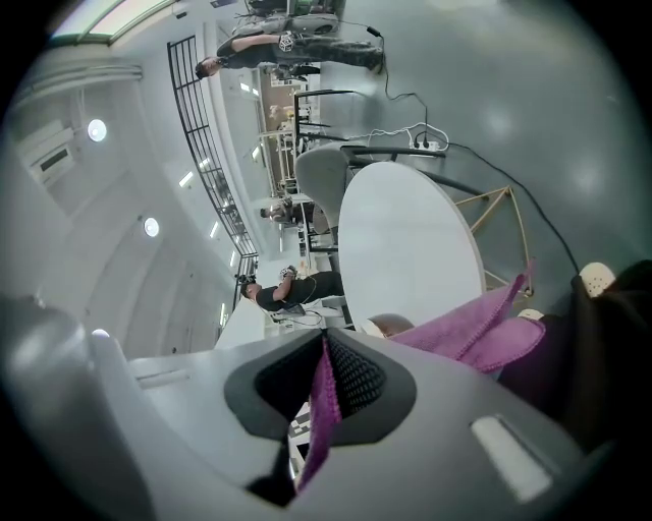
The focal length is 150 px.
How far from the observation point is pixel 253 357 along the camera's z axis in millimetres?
64

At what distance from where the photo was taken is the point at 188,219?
3.58 m

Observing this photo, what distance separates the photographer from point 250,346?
74 mm

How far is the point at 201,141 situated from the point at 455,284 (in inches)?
189.51

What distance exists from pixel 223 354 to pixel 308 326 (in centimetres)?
311.8

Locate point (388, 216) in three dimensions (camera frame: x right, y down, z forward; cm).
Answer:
(10.5, -6.9, 25.0)

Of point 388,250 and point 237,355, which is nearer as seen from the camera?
point 237,355

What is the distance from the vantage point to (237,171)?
3.31 m

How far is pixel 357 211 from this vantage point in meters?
0.37

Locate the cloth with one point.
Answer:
[479,331]

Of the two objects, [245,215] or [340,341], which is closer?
[340,341]

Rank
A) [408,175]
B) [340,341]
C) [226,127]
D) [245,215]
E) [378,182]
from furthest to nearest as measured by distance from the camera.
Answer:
[245,215] > [226,127] > [378,182] > [408,175] > [340,341]

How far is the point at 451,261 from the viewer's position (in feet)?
0.48

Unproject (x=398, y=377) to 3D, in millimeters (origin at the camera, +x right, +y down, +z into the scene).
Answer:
(30, 51, 52)

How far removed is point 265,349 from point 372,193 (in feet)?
0.96

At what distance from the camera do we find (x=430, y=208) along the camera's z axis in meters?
0.16

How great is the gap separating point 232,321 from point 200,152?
4189mm

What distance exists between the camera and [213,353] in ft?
0.20
